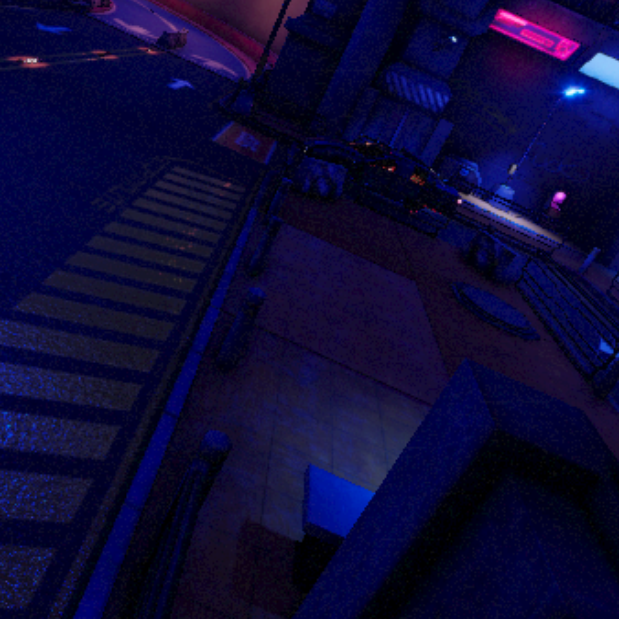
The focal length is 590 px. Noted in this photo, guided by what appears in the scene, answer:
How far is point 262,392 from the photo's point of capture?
7.17 metres

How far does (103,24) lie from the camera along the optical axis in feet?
91.8

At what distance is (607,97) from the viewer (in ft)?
90.2

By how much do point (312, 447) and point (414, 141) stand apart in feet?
67.6

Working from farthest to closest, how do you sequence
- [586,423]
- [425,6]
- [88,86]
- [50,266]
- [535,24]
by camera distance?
1. [535,24]
2. [425,6]
3. [88,86]
4. [50,266]
5. [586,423]

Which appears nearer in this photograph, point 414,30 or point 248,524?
point 248,524

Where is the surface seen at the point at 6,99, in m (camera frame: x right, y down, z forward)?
(-6.95, -4.80, 12.16)

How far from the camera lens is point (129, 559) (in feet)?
15.0

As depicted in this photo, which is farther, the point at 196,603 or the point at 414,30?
the point at 414,30

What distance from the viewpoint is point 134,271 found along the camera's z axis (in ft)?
27.8

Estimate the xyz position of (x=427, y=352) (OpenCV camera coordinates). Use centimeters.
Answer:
(192, 64, 1043)

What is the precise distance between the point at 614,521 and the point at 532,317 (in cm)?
1290

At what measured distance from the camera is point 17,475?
486 centimetres

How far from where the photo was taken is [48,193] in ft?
30.5

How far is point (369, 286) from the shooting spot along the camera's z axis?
1186 cm

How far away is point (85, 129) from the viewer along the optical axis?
12862mm

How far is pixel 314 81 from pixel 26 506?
24.5 metres

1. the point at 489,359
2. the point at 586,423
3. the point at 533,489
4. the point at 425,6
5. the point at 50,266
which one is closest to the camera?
the point at 533,489

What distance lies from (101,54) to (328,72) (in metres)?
10.2

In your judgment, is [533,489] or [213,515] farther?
[213,515]

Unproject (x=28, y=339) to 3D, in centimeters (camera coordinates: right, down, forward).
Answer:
(-311, 31, 622)

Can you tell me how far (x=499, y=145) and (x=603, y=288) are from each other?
9418mm

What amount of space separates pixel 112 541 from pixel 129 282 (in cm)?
427
